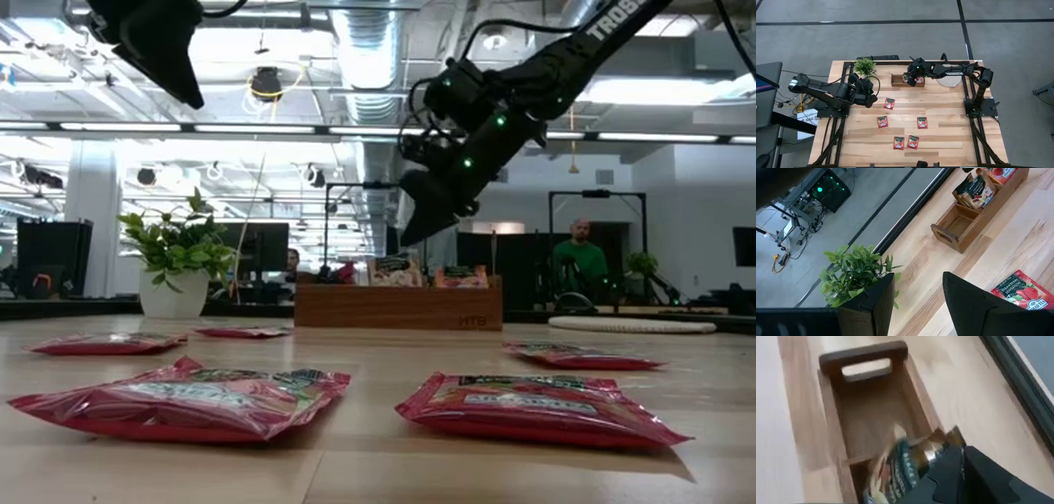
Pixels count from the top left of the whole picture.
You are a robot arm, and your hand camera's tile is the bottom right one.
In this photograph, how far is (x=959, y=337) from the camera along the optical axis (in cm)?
29.3

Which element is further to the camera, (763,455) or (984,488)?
(763,455)

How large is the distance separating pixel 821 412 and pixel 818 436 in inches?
0.97

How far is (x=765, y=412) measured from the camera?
236 millimetres

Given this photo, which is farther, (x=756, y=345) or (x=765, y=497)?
(x=756, y=345)

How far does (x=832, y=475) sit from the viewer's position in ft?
0.700

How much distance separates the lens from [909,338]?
287 millimetres

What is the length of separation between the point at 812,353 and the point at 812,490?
0.143 metres

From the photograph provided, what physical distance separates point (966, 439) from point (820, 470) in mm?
134

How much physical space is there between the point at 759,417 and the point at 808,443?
5.1 cm

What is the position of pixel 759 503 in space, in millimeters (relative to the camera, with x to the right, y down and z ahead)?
(-110, 64, 203)

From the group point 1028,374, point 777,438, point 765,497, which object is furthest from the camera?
point 1028,374

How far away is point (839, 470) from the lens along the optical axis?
6.60 inches

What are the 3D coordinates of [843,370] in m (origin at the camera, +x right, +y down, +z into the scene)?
(-0.052, -0.043, 0.218)

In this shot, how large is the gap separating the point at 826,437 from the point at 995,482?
7.37 inches

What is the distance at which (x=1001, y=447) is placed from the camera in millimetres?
230

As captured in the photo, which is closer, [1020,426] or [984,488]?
[984,488]

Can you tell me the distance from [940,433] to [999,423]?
0.359 ft

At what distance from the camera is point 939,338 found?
29.0cm

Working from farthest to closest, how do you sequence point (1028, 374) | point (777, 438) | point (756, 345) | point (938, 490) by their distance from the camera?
point (756, 345), point (1028, 374), point (777, 438), point (938, 490)

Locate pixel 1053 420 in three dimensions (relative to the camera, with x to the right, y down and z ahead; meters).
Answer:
(0.154, 0.001, 0.230)

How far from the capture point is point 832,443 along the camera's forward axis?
0.175m

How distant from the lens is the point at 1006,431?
239mm
